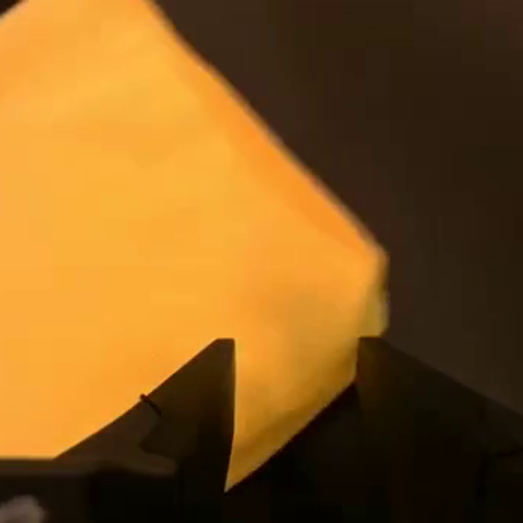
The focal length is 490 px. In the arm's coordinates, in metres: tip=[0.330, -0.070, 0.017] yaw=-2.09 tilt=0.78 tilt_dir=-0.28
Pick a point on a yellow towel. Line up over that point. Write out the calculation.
Yellow towel: at (53, 220)
Where the gripper would land: (307, 377)
Offset right in the picture ≈ -0.082 m
Offset up in the picture ≈ 0.055 m
Picture right, in the arm's axes = (cos(yaw), sin(yaw)) = (cos(-2.09), sin(-2.09)) = (-0.496, -0.868)
Picture up, in the arm's axes = (-sin(yaw), cos(yaw)) = (0.868, -0.496)
Move = offset right * picture right + offset up * picture up = -0.082 * (-0.496, -0.868) + 0.055 * (0.868, -0.496) = (0.088, 0.044) m
New position = tip + move = (0.330, -0.070) + (0.088, 0.044) = (0.418, -0.026) m
Distance to move = sqrt(0.088^2 + 0.044^2) = 0.098 m
Already lined up (within 0.02 m)? 0.098 >= 0.02, so no
